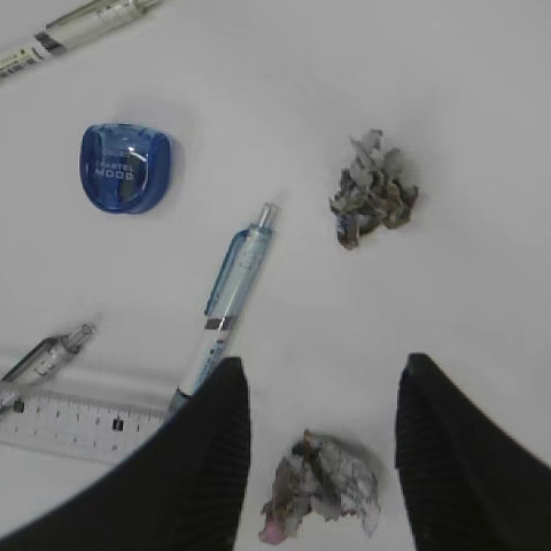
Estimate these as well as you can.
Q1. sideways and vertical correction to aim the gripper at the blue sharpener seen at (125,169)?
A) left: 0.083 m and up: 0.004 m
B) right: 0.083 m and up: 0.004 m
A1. A

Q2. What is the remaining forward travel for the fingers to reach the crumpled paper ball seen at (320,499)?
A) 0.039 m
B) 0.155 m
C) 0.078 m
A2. C

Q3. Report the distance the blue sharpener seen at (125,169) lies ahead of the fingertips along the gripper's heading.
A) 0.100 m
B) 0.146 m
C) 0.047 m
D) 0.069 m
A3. B

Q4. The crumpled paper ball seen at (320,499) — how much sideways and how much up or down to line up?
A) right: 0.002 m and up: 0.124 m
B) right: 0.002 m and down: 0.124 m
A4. B

